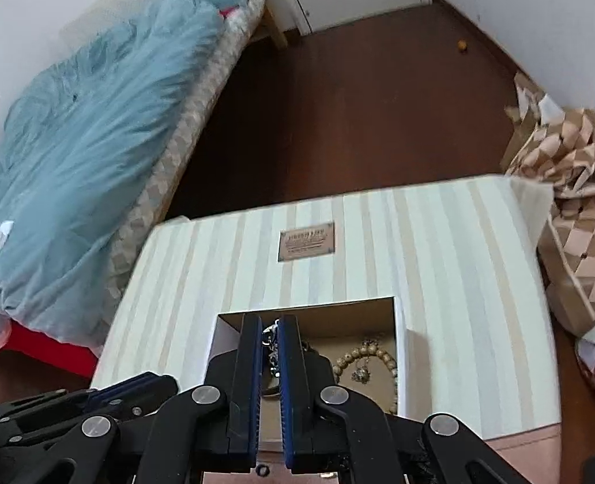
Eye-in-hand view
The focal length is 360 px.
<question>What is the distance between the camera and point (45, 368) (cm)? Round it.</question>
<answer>113 cm</answer>
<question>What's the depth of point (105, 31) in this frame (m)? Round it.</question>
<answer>1.52 m</answer>
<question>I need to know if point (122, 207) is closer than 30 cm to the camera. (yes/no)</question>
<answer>No</answer>
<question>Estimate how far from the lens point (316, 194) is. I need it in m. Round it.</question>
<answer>1.18 m</answer>
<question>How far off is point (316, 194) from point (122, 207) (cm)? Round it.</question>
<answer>69 cm</answer>
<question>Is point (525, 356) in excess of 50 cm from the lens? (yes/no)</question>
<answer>No</answer>
